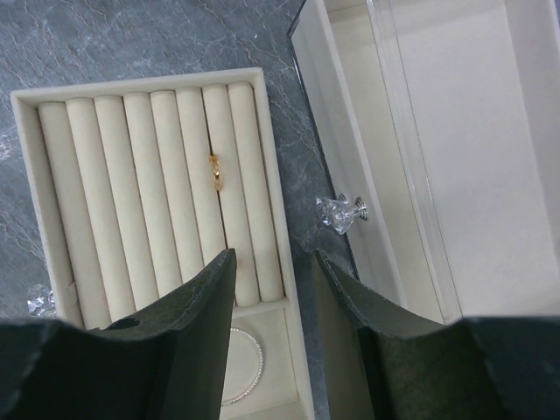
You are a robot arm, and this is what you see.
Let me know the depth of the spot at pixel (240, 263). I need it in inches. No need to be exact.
9 in, roughly.
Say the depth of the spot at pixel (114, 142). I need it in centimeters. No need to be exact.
20 cm or so.
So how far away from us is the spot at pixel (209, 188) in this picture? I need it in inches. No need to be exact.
Around 8 in.
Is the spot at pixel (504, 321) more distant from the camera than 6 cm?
no
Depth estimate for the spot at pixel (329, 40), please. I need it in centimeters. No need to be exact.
Somewhere near 16 cm.
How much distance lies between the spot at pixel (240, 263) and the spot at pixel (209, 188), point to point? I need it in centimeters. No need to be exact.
Best guess: 5 cm.
